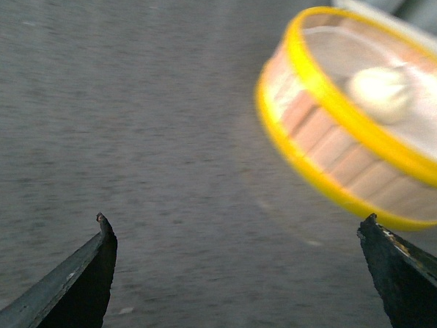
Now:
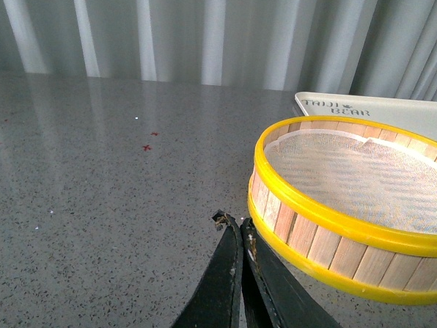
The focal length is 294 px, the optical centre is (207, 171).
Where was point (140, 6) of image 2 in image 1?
out of view
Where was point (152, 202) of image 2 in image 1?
[152, 53]
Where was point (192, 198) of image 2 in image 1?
[197, 63]
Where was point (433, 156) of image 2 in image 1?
out of view
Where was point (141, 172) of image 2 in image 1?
[145, 16]
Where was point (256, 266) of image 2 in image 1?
on the gripper
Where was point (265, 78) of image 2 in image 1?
out of view
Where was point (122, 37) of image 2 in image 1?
out of view
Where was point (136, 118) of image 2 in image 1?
out of view
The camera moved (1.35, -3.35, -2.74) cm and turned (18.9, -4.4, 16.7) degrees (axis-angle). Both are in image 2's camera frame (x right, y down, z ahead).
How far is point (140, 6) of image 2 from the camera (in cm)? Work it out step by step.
Same point in image 1: out of view, so can't triangulate
Depth by eye ≈ 61.1 cm
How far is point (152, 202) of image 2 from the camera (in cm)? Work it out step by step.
Same point in image 1: (152, 53)
Lens distortion: small
Without the rotation = (152, 53) rotated by (-18.9, 4.4, -16.7) degrees = (162, 171)
Disparity in y = 171 - 202 = -31 px
Pixels from centre = 171 - 171 = 0 px
Depth = (focal length * move down - pixels from centre * move ahead) / disparity = (294 * (-3.35) - 0 * (-2.74)) / (-31) = (-984.9 - 0) / (-31) = -984.9 / (-31) = 31.8 cm
